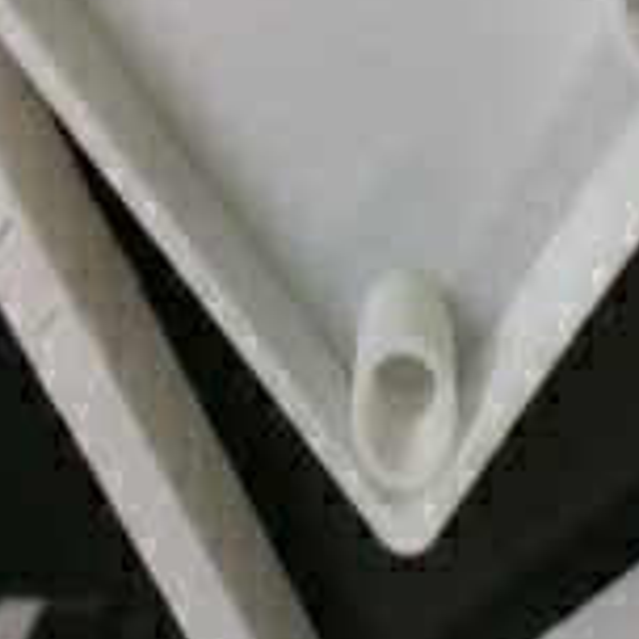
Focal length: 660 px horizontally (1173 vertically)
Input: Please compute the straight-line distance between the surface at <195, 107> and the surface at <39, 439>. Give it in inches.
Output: 4.0 inches
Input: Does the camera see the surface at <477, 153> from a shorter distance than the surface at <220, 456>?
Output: yes
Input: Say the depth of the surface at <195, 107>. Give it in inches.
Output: 8.5 inches
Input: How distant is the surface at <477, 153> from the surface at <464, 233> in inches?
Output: 0.6 inches
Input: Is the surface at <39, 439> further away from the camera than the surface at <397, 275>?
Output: yes
